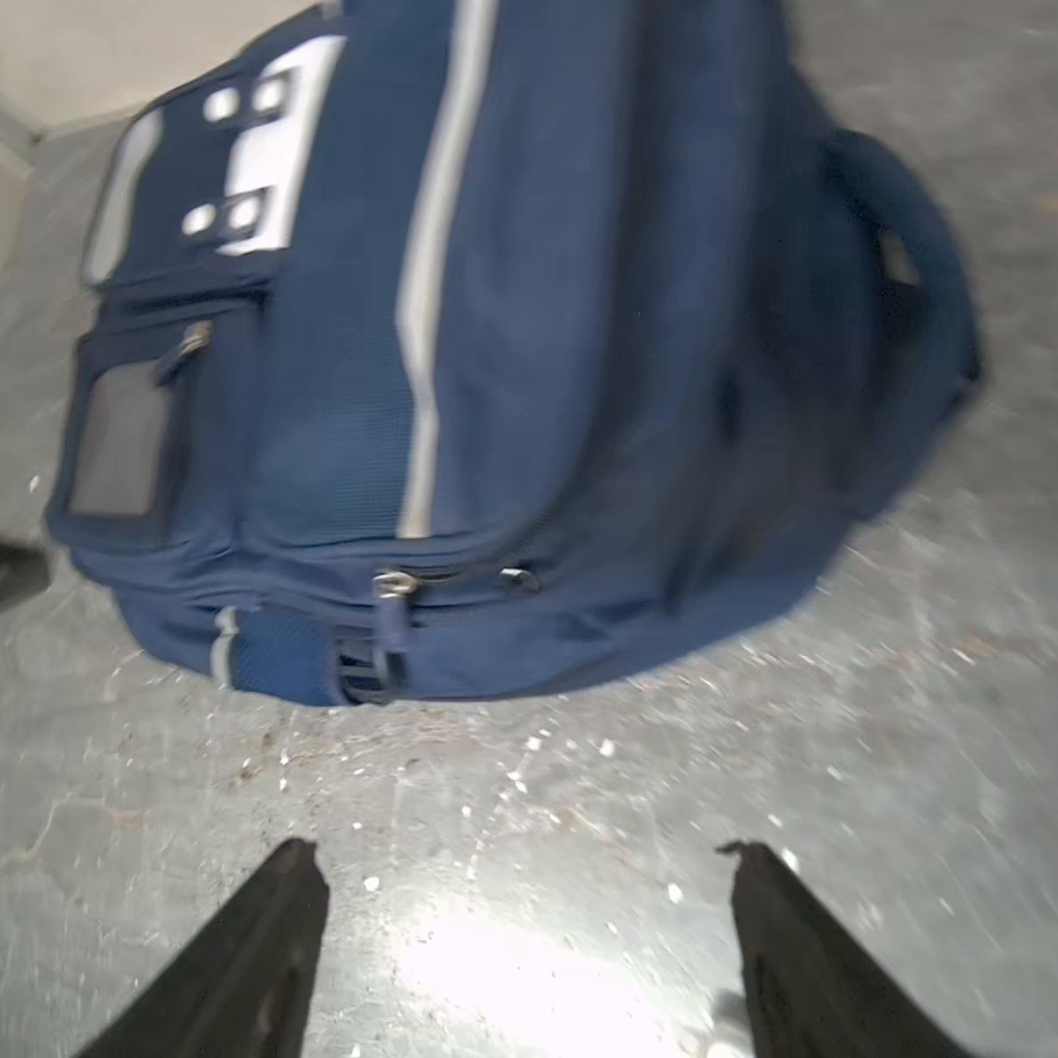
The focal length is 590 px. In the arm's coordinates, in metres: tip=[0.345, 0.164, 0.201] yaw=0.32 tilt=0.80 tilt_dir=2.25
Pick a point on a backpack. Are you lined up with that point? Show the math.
Backpack: pixel (539, 322)
Spot straight below the gripper: (686, 766)
Error right in the image ≈ -0.020 m
Error up in the image ≈ 0.129 m
Image right, in the arm's axes = (cos(yaw), sin(yaw)) = (cos(0.32), sin(0.32)) = (0.949, 0.315)
Image up, in the arm's axes = (-sin(yaw), cos(yaw)) = (-0.315, 0.949)
Move = error right × image right + error up × image up = -0.020 × (0.949, 0.315) + 0.129 × (-0.315, 0.949) = (-0.060, 0.116) m
Target = tip + move = (0.345, 0.164) + (-0.060, 0.116) = (0.285, 0.280) m
Length of the move = √((-0.060)² + 0.116²) = 0.131 m
Lined up (within 0.02 m)? 0.131 ≥ 0.02, so no
